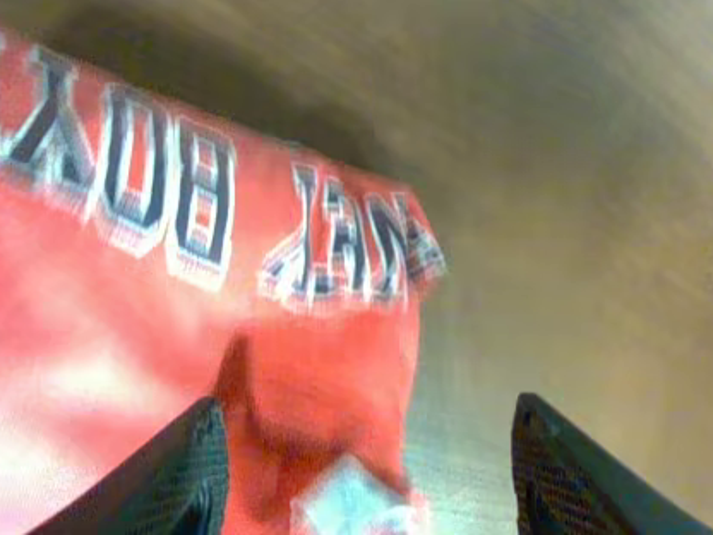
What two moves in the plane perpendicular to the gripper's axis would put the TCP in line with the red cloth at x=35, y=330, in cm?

You'd move 9.2 centimeters to the left and 2.0 centimeters down.

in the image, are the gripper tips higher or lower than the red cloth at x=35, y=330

The gripper tips are lower in the image.

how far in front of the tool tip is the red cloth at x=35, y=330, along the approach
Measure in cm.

Roughly 5.3 centimeters ahead of the tips.

